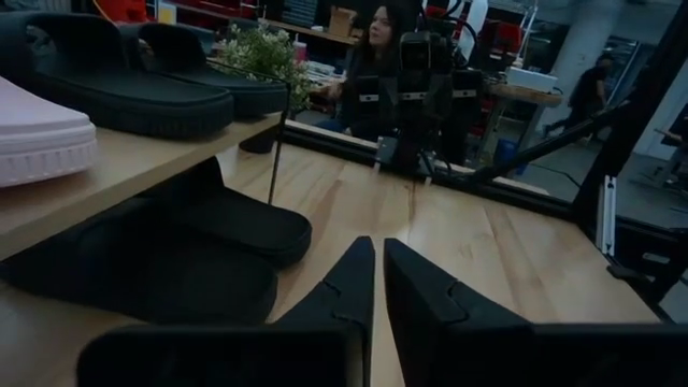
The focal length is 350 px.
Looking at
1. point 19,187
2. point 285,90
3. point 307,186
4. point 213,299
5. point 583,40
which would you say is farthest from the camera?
point 583,40

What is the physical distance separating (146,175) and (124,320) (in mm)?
142

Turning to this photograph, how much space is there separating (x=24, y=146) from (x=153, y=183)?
7.4 cm

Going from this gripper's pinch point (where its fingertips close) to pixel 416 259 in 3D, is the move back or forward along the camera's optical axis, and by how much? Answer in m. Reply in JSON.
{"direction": "back", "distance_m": 0.022}

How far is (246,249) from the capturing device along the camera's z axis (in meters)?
0.343

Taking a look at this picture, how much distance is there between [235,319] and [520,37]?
3.857 meters

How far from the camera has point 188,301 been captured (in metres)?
0.274

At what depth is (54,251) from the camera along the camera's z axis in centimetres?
27.4

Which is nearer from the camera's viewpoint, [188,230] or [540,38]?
[188,230]

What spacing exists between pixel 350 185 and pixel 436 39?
0.267m

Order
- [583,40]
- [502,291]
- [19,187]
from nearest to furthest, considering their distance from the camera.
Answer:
[19,187]
[502,291]
[583,40]

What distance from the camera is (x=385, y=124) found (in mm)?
529

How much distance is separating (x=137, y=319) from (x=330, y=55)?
401.8cm

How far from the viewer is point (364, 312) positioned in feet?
0.207

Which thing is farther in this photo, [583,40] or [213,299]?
[583,40]

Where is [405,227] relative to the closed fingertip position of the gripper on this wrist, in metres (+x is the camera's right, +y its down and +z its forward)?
(0.079, 0.027, 0.410)

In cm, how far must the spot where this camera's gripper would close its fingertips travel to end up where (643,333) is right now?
7.8

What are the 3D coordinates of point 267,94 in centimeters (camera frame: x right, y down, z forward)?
(-7.2, -9.3, 31.6)

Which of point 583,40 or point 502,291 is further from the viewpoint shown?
point 583,40

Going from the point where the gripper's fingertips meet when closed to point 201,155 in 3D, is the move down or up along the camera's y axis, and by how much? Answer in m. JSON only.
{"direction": "up", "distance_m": 0.049}

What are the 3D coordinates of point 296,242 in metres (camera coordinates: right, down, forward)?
(-0.053, 0.048, 0.367)

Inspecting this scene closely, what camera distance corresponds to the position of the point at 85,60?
0.271 metres

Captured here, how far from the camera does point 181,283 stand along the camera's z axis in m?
0.286

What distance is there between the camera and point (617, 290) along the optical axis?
0.487 m

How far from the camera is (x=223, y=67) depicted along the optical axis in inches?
21.89

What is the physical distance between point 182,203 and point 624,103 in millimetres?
718

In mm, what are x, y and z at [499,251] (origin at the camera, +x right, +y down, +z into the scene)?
(229, 81, 518)
